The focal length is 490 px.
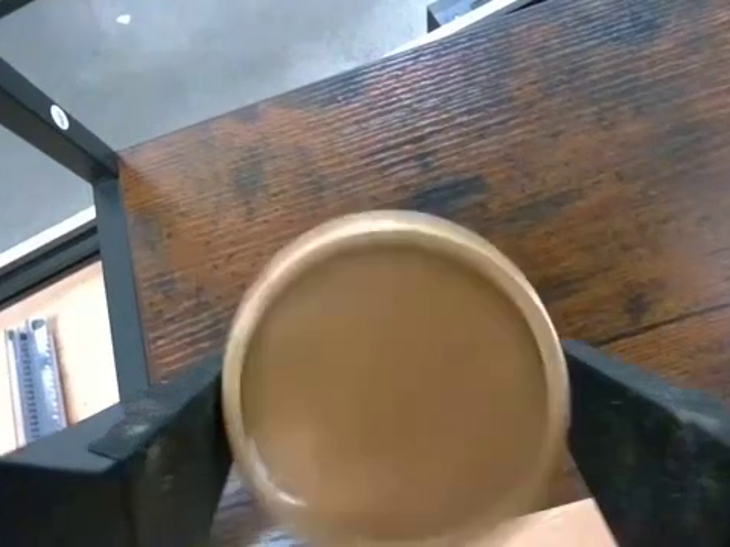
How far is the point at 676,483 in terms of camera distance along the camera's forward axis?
70mm

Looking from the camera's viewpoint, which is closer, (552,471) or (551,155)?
(552,471)

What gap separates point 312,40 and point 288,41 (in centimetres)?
6.9

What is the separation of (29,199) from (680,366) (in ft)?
5.15

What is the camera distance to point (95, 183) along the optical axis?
23.4 cm

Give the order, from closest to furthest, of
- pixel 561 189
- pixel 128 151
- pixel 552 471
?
pixel 552 471 → pixel 561 189 → pixel 128 151

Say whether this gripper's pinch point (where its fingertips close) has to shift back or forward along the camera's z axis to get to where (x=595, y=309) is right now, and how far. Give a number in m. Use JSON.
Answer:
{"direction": "forward", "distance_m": 0.082}

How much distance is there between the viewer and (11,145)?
1.39 meters

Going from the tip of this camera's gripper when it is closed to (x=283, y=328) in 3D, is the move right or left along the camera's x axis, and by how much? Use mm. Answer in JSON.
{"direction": "left", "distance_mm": 21}

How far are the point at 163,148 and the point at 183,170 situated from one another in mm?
18

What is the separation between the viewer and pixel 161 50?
1.41 meters

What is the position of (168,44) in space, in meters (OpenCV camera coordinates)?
(-0.573, -0.665, 1.409)

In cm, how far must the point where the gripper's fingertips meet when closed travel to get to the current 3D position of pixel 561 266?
11.6

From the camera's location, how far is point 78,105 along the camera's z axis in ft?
4.58

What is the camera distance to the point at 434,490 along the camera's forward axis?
86 millimetres

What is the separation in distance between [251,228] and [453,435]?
0.508 ft

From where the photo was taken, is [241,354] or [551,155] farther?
[551,155]

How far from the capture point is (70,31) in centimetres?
147.3

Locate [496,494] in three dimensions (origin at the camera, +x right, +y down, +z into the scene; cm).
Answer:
(2.3, 3.8, 8.6)

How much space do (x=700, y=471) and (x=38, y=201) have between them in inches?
62.65

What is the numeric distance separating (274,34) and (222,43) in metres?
0.15

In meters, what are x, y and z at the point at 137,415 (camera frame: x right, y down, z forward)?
(-0.033, 0.021, 0.070)

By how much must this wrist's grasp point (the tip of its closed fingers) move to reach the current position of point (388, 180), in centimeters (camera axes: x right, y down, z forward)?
(0.4, -6.1, 10.6)

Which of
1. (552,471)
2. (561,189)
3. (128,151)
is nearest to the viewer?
(552,471)

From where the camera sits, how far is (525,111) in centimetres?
21.7

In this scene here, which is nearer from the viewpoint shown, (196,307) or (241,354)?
(241,354)

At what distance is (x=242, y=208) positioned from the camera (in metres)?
0.22
